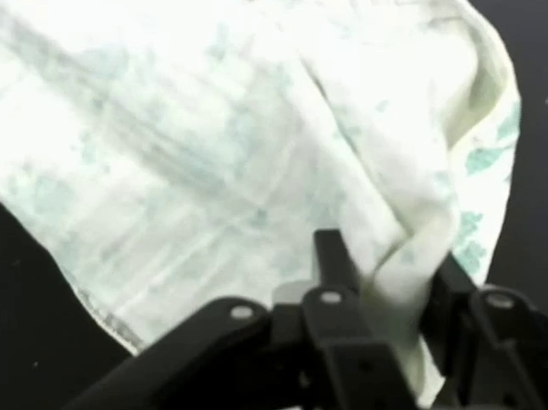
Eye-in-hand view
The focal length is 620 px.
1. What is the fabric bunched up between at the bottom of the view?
The black gripper fingers
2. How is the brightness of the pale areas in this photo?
The pale areas are very bright and look washed out in places.
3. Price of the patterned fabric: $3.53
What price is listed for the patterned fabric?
The listed price is $3.53.
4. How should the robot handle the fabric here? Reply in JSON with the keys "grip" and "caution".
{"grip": "pinch a fold gently but firmly", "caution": "move slowly so it does not snag or slip"}
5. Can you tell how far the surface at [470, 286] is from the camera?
5.4 inches
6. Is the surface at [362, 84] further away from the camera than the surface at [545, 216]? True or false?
false
